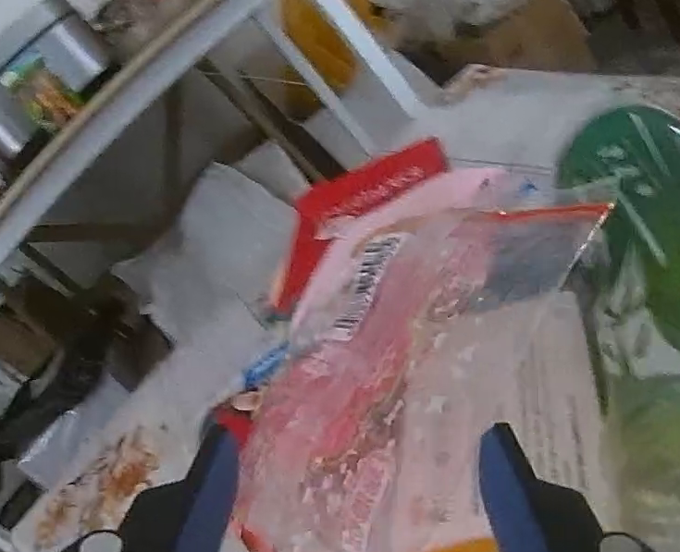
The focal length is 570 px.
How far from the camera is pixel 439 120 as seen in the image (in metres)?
0.509

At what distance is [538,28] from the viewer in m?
1.328

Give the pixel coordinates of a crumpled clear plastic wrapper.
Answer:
[407, 402]

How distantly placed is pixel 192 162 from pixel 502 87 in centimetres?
155.2

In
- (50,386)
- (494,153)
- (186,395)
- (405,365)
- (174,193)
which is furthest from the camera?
(174,193)

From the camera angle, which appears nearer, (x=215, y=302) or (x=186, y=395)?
(x=186, y=395)

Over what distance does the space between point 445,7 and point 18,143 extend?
47.74 inches

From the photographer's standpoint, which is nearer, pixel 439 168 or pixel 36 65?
pixel 439 168

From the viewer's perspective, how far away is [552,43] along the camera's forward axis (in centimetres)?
134.9

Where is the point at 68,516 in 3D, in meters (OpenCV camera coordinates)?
(-0.254, 0.220, 0.452)

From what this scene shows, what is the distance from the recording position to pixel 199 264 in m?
1.255

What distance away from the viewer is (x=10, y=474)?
996mm

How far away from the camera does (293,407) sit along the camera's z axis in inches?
6.39

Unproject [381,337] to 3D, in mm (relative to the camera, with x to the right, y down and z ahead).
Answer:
(12, 18, 164)

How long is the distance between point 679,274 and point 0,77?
855 millimetres

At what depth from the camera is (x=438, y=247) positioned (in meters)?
0.174

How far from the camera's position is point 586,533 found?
0.074 m

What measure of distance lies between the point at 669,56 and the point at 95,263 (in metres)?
1.912
